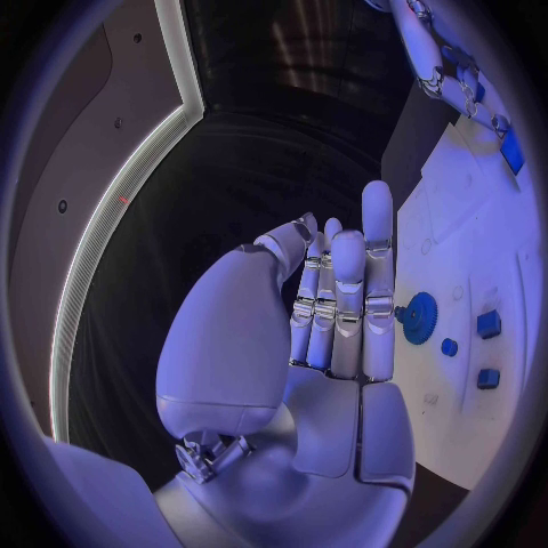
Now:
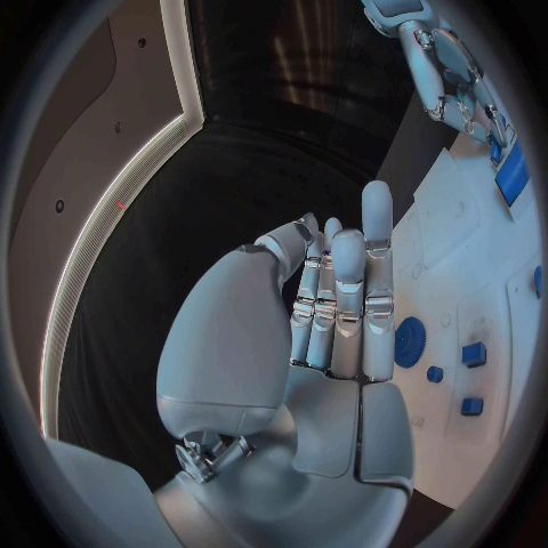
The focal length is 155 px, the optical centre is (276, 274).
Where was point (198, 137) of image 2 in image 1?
[198, 127]
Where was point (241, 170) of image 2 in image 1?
[244, 157]
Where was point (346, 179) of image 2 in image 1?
[351, 162]
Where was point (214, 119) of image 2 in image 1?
[214, 108]
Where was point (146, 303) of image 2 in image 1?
[153, 294]
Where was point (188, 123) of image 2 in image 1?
[189, 114]
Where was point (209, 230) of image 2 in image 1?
[214, 217]
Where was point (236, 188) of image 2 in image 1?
[240, 175]
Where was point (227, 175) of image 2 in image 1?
[230, 162]
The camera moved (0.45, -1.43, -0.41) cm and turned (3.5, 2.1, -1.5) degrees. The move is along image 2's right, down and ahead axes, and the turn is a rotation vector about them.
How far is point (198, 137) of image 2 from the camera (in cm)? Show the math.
In image 1: (198, 127)
Lens distortion: too large to triangulate
Estimated depth ≈ 112.2 cm
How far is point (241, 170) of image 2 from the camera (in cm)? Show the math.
In image 1: (244, 157)
Lens distortion: too large to triangulate
Estimated depth ≈ 91.4 cm
